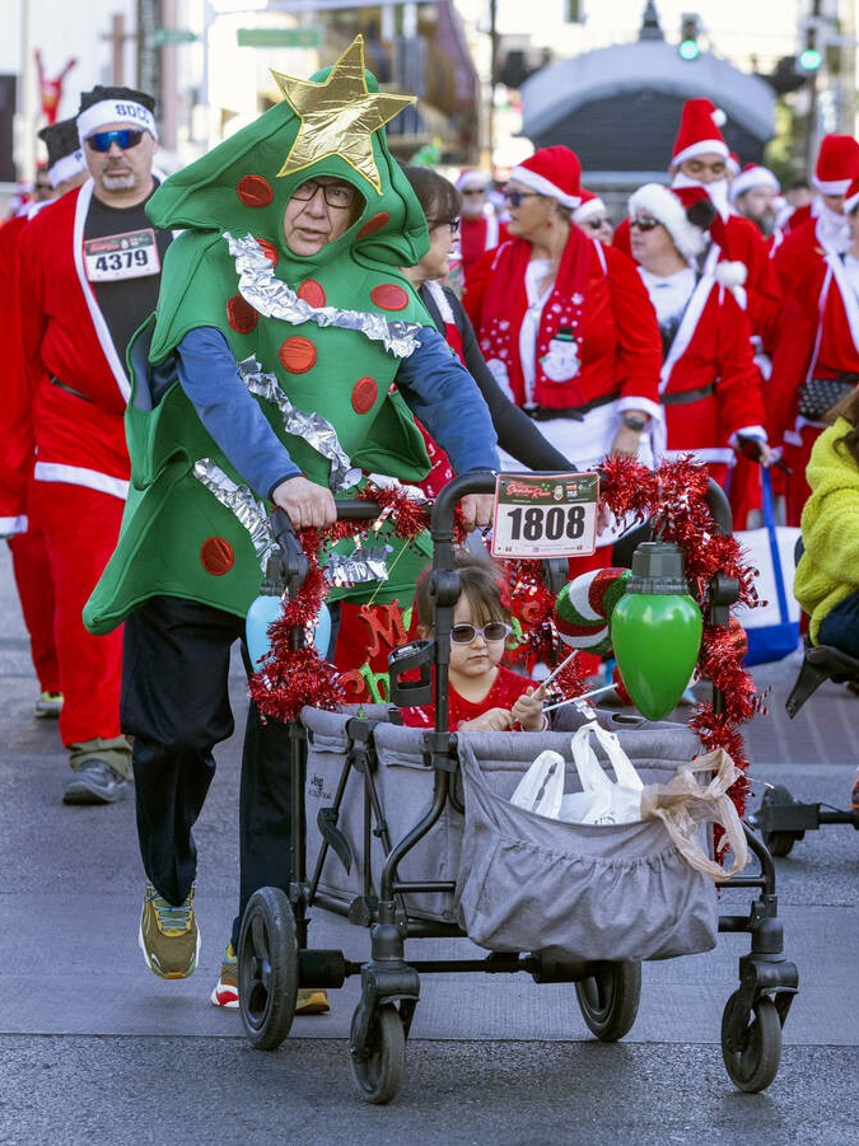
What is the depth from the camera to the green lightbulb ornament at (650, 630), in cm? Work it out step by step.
Opposite edges: (641, 542), (672, 710)
Real size parallel to the image plane ~ 30.9 cm
Size in pixels = sqrt((672 - 641)**2 + (710 - 542)**2) = 171 px
Focal length ~ 4920 px
Distance = focal length * real size / size in pixels = 4920 * 30.9 / 171 = 889.1 cm
